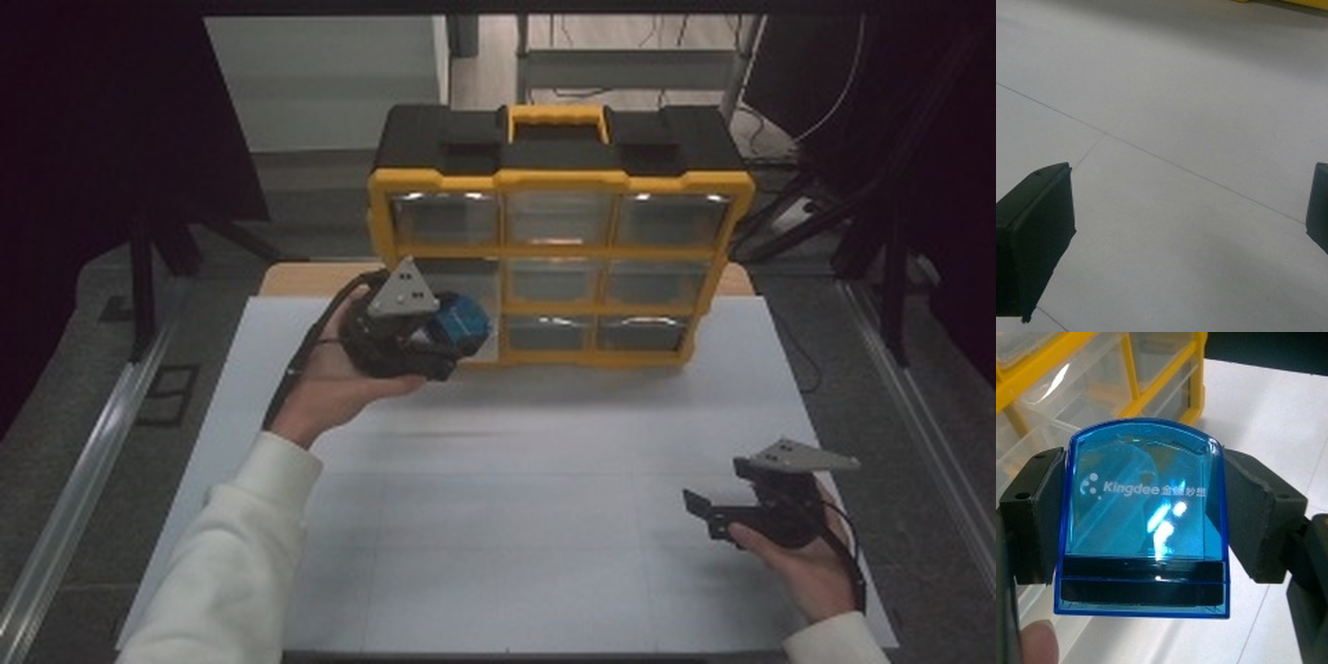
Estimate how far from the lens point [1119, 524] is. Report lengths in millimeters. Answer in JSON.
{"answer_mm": 95}
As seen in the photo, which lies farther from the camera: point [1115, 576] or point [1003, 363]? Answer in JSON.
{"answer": "point [1003, 363]"}
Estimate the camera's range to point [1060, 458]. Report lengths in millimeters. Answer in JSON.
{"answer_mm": 98}
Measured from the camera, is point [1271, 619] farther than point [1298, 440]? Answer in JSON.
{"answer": false}
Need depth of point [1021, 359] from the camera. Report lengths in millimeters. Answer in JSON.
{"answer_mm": 168}
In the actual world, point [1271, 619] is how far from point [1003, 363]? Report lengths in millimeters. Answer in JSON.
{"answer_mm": 290}
